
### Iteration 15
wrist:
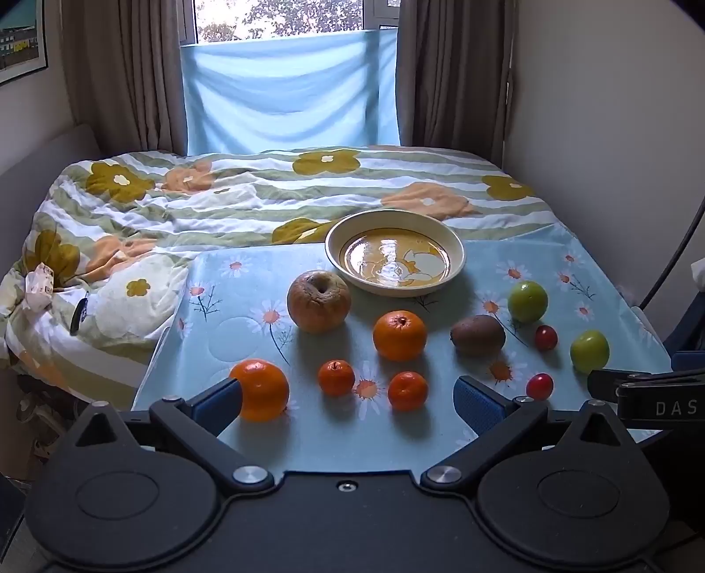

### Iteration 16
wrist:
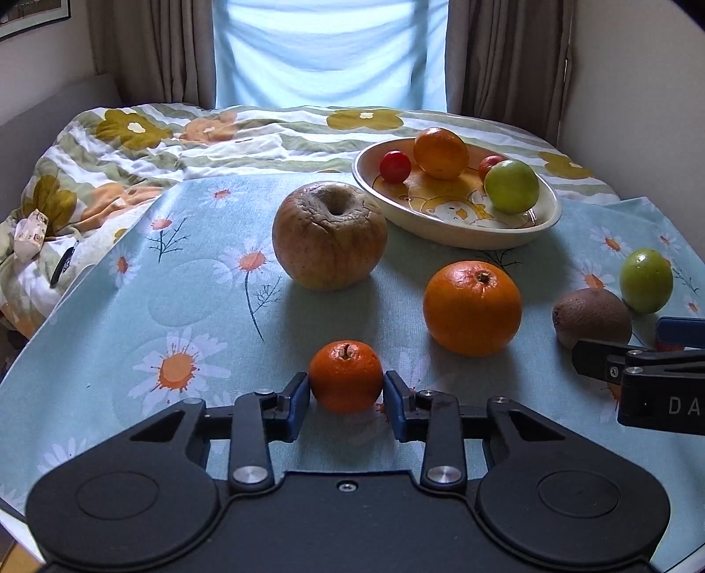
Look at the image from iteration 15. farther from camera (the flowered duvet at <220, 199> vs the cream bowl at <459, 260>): the flowered duvet
